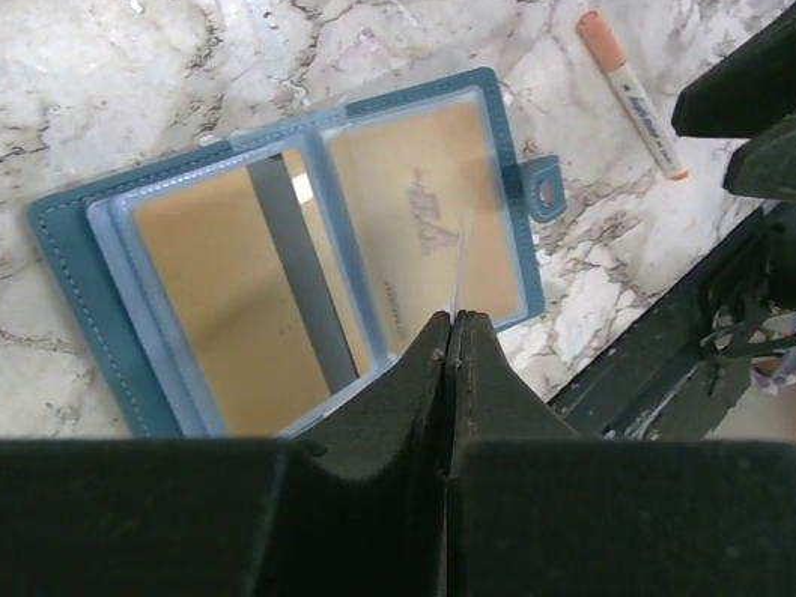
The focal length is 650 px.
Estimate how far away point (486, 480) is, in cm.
3.2
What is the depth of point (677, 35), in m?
0.383
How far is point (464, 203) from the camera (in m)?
0.243
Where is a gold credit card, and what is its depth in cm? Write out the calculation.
Position in the image: (413, 161)
Edge pixels: (360, 245), (500, 203)
Span in the image = sqrt((500 - 360)^2 + (245 - 203)^2) = 146 px
True span ≈ 5.5 cm
Depth = focal length * true span / span in the image = 650 * 5.5 / 146 = 24.5 cm
